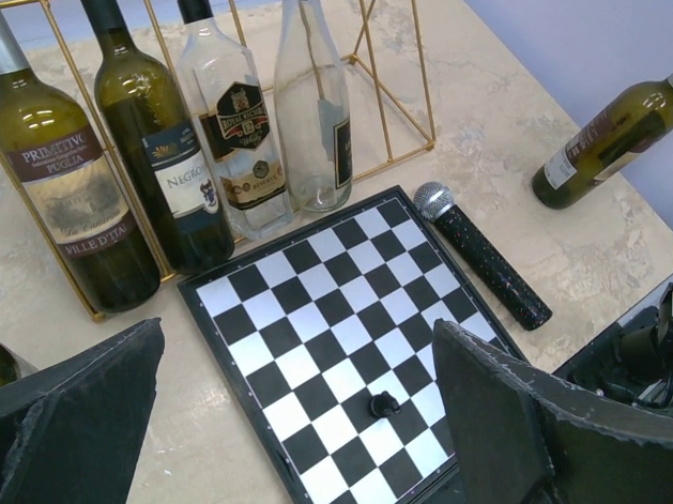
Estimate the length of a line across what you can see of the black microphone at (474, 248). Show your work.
Actual span ≈ 22.8 cm
Edges: (421, 185), (539, 325)
Span in pixels = √((539 - 421)² + (325 - 185)²) = 183 px
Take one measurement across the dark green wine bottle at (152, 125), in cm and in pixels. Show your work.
Actual span ≈ 6.9 cm
Edges: (115, 142), (186, 111)
Span in pixels = √((186 - 115)² + (142 - 111)²) = 77 px
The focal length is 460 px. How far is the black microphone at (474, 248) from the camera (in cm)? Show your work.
Distance from the camera = focal length × actual span / span in pixels = 460 × 22.8 / 183 = 57.3 cm
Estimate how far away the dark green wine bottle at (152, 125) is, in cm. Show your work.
Distance from the camera = focal length × actual span / span in pixels = 460 × 6.9 / 77 = 41.2 cm
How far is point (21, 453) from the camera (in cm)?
7.6
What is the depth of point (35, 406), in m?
0.081
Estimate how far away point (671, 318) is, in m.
0.493
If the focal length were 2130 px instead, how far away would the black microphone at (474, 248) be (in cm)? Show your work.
Distance from the camera = focal length × actual span / span in pixels = 2130 × 22.8 / 183 = 265.4 cm
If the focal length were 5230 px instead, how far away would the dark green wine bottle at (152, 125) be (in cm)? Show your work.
Distance from the camera = focal length × actual span / span in pixels = 5230 × 6.9 / 77 = 468.7 cm
